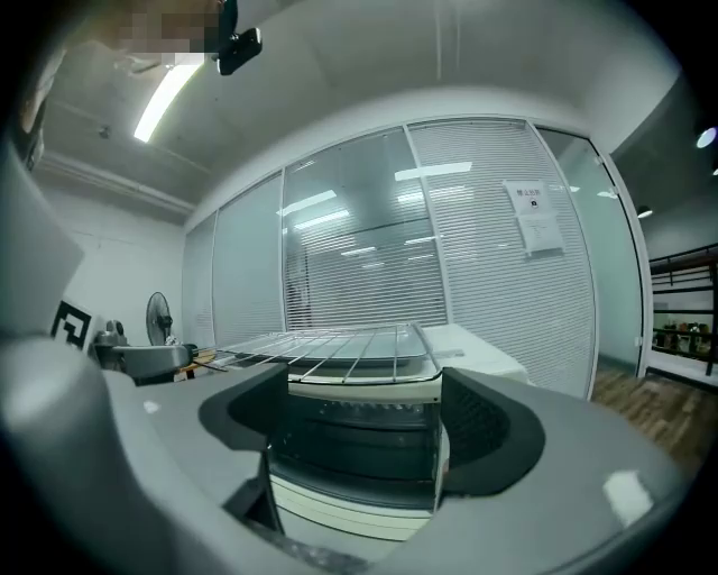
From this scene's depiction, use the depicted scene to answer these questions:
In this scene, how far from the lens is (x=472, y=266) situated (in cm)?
80.2

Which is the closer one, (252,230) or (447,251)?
(447,251)

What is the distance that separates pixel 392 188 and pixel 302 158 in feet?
2.792

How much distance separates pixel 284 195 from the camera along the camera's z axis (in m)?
1.237

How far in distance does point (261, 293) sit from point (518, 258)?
67.97 inches

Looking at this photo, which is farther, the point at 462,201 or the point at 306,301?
the point at 306,301

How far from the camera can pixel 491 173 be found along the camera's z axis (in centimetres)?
77.7

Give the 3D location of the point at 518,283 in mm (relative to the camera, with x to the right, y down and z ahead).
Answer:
(841, -10, 716)

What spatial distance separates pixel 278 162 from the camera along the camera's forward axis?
1288 mm

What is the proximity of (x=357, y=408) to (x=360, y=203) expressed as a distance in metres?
1.066

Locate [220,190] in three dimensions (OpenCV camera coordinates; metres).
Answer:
(-1.763, -1.187, 1.585)

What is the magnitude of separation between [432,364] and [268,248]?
54.96 inches

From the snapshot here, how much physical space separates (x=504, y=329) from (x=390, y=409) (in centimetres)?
77.2

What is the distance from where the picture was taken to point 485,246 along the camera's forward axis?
0.785 meters

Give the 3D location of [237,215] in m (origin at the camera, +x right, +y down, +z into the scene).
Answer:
(-1.253, -0.709, 1.412)

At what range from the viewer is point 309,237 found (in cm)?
113.1

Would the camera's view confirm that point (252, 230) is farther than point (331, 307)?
Yes

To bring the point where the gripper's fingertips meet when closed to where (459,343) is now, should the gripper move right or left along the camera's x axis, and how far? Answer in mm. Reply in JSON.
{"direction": "right", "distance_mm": 142}

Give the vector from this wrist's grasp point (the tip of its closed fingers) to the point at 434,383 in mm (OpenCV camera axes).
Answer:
(67, 28, 16)

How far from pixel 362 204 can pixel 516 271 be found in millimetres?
984

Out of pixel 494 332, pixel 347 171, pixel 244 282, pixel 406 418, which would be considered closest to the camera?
pixel 406 418

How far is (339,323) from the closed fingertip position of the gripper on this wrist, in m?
0.945

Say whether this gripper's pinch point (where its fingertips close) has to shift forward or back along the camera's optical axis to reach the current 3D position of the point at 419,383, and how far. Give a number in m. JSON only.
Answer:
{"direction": "forward", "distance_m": 0.020}

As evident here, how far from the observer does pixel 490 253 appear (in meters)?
0.774

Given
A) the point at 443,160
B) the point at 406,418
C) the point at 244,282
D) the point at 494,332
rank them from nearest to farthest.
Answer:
the point at 406,418 < the point at 494,332 < the point at 443,160 < the point at 244,282

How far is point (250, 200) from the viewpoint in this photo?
1365mm

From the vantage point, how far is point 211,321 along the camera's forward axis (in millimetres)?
1449
